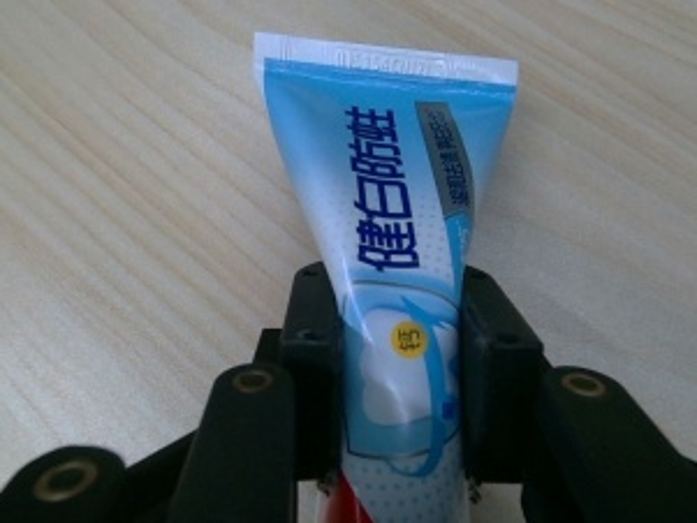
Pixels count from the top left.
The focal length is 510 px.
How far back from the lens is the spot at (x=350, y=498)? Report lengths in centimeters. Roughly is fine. 8 cm
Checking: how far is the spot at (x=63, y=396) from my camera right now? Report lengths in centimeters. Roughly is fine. 12 cm
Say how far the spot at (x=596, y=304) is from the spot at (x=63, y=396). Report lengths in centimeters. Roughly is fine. 13 cm
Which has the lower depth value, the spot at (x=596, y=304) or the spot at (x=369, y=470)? The spot at (x=369, y=470)
